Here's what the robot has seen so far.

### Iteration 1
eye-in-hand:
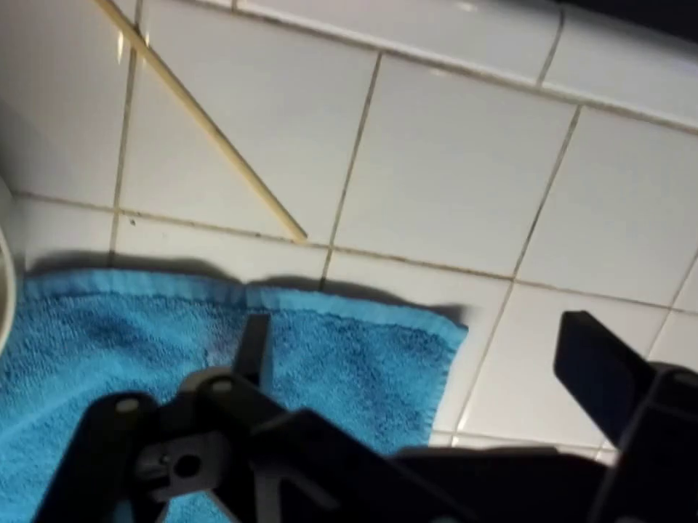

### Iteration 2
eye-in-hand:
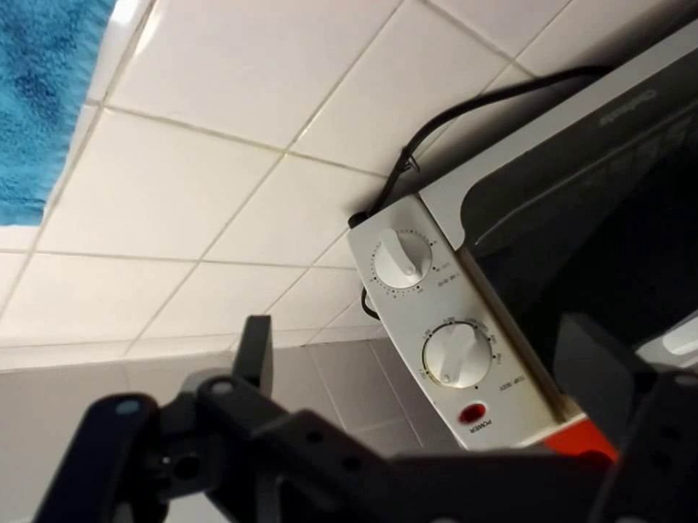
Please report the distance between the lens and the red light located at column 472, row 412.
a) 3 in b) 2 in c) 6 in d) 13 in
d) 13 in
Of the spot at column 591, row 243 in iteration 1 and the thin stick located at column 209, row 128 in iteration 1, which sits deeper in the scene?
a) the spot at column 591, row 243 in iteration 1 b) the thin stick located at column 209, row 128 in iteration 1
a) the spot at column 591, row 243 in iteration 1
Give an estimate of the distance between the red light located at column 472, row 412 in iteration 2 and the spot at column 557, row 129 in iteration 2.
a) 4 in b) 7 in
b) 7 in
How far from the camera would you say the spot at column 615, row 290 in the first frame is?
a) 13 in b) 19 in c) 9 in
a) 13 in
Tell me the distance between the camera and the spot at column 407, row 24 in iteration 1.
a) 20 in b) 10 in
b) 10 in
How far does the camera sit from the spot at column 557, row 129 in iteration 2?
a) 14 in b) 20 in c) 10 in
a) 14 in
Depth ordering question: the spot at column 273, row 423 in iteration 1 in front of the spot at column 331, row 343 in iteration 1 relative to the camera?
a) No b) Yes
b) Yes
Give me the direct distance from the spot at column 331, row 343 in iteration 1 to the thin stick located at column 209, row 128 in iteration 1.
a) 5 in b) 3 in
a) 5 in
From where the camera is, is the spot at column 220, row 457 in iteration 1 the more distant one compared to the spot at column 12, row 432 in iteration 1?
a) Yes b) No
b) No
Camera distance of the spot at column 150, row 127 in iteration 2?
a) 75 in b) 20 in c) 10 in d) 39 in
c) 10 in
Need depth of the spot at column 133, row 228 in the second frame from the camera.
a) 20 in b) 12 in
b) 12 in
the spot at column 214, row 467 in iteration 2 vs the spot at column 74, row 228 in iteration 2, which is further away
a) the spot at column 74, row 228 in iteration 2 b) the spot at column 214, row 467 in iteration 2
a) the spot at column 74, row 228 in iteration 2
